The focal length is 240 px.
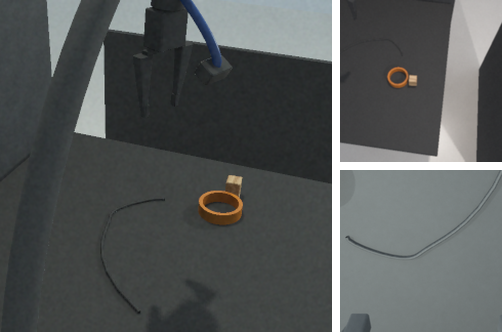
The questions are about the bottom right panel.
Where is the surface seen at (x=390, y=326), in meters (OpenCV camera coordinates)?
(-0.066, 0.168, 0.539)

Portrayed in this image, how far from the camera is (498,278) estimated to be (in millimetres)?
468

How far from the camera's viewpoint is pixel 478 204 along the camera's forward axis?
0.392 meters

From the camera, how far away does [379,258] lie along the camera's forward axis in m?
0.448

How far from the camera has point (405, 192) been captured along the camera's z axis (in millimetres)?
383

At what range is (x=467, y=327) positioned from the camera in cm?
53.8

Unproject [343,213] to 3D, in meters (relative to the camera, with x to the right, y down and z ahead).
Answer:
(-0.129, -0.061, 0.403)

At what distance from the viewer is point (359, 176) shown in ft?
1.219

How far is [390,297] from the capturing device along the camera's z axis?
1.628 feet

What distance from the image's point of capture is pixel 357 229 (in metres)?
0.417

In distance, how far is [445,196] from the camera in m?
0.386

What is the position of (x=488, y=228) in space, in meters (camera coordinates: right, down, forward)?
(0.116, -0.038, 0.414)
